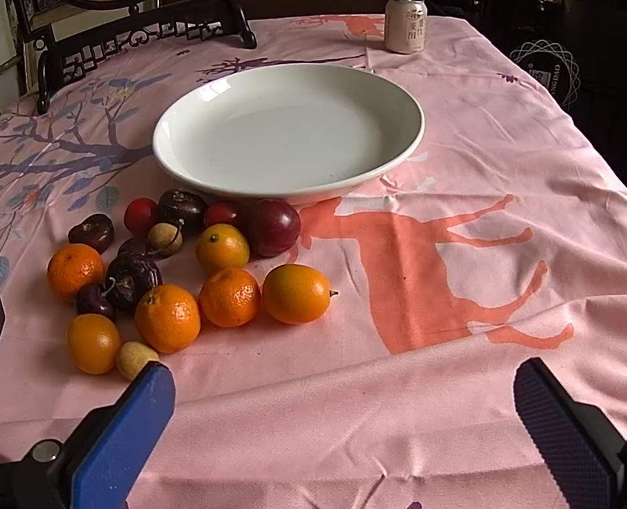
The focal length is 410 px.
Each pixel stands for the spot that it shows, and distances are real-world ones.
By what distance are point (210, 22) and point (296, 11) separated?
66.9 cm

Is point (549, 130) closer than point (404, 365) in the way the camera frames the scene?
No

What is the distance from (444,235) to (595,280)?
0.392 ft

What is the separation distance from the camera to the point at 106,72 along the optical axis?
0.60 metres

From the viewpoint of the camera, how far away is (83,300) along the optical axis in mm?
239

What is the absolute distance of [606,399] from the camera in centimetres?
18.5

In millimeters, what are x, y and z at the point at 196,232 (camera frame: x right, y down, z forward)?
(-91, -17, 308)

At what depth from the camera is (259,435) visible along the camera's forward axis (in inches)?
7.48

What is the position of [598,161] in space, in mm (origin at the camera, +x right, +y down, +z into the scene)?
(295, -97, 341)

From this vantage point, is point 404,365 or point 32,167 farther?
point 32,167

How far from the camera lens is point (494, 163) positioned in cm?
34.6

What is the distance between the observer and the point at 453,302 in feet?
0.82

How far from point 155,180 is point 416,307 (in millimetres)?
261

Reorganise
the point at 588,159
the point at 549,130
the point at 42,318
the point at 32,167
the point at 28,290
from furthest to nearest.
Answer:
1. the point at 32,167
2. the point at 549,130
3. the point at 588,159
4. the point at 28,290
5. the point at 42,318

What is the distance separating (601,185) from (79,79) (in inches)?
31.22

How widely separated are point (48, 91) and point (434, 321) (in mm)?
697

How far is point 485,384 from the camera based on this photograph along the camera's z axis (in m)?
0.20

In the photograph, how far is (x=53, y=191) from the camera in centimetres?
36.5

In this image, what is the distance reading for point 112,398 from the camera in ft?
0.70

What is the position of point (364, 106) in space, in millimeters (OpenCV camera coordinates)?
(53, -160, 417)

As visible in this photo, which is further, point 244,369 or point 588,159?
point 588,159

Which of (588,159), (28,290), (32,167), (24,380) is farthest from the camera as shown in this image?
(32,167)

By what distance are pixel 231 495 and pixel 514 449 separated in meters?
0.14
